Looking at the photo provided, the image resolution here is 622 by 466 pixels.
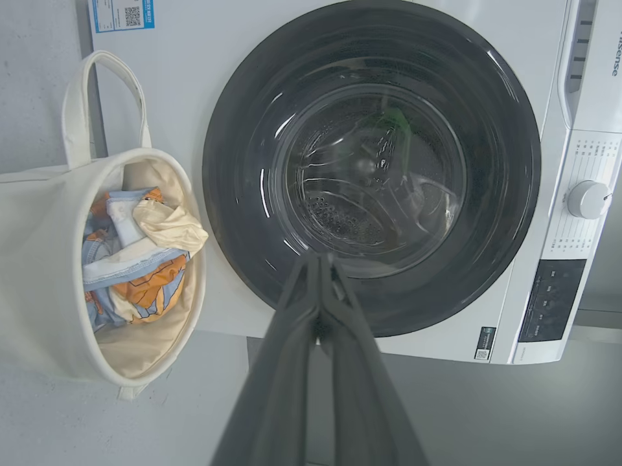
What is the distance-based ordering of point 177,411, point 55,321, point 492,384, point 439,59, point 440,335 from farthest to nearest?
point 492,384, point 177,411, point 440,335, point 439,59, point 55,321

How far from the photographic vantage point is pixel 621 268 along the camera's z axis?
1117 millimetres

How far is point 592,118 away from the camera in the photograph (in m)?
0.45

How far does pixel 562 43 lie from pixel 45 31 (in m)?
0.81

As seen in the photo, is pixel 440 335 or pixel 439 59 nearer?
pixel 439 59

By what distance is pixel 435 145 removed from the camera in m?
0.52

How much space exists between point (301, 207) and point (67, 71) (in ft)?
1.57

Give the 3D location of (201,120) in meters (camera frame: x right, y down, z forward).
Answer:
(-0.182, -0.188, 0.552)

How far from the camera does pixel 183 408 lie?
0.99 m

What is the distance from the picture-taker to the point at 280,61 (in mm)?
479

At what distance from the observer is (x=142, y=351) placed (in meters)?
0.51

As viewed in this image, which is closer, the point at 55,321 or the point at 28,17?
the point at 55,321

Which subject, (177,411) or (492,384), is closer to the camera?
(177,411)

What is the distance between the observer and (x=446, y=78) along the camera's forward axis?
460 mm

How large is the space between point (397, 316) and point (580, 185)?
14.19 inches

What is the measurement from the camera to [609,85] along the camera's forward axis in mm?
440

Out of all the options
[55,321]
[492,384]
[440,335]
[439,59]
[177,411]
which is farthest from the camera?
[492,384]

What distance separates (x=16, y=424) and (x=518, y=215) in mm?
858

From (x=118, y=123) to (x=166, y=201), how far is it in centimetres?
17.3

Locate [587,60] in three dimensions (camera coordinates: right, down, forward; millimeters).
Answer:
(409, -258, 439)

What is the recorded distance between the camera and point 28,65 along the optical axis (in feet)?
1.67

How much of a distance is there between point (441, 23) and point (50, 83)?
2.064 ft

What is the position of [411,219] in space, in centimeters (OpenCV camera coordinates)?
(17.8, -2.2, 55.0)
